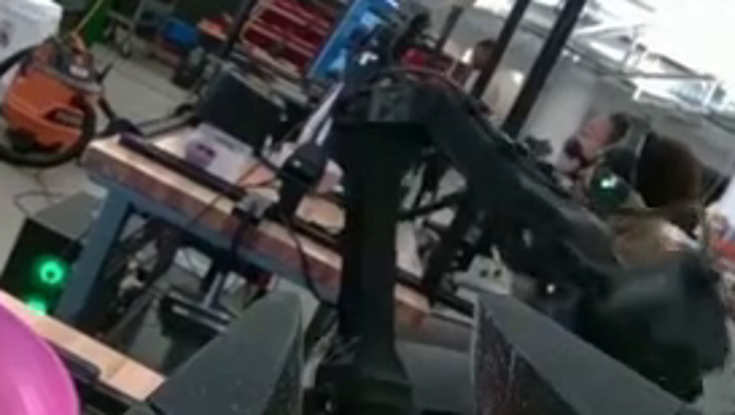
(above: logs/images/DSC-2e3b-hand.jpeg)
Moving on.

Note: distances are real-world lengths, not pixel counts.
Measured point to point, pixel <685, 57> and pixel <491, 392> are 5.62 m apart.
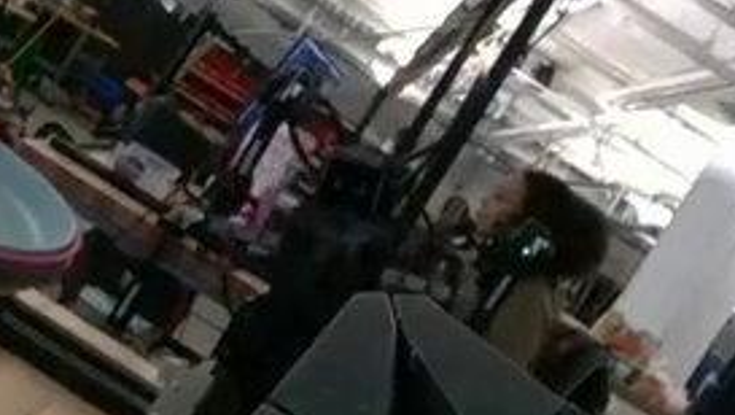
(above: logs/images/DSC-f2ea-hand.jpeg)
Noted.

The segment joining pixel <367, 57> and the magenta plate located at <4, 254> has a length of 5.27 m.
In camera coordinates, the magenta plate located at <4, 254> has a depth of 0.34 m.
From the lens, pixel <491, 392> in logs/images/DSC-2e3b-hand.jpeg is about 0.10 m away.
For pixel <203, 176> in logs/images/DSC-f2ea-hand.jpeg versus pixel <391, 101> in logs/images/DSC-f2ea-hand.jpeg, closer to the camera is pixel <203, 176> in logs/images/DSC-f2ea-hand.jpeg.
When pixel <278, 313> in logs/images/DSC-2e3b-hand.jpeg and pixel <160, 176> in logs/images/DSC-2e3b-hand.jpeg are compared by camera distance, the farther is pixel <160, 176> in logs/images/DSC-2e3b-hand.jpeg.
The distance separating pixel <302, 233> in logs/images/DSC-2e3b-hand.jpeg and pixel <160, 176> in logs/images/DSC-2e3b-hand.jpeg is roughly 0.34 m.
